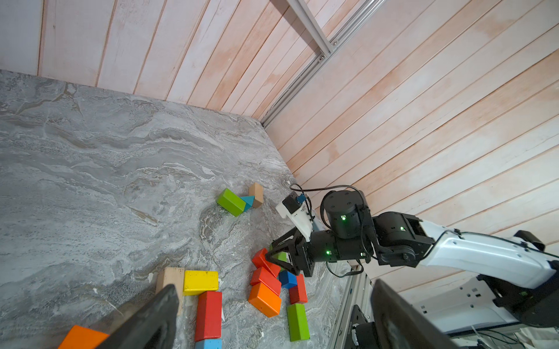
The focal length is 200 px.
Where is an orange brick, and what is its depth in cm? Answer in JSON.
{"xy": [265, 299], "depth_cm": 37.4}
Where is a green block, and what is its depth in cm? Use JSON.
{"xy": [230, 201], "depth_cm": 44.6}
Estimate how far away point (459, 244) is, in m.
0.34
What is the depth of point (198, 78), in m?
0.52
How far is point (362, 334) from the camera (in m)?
0.53
